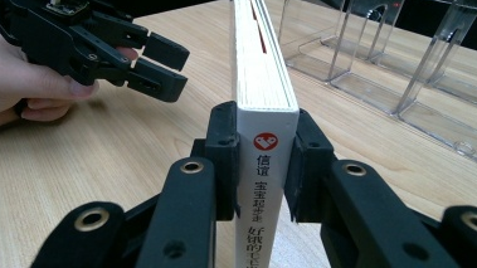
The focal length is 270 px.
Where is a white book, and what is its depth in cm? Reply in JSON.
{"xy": [263, 94], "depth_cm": 7.9}
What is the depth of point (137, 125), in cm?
25.9
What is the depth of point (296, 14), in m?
0.337
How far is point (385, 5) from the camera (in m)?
0.328
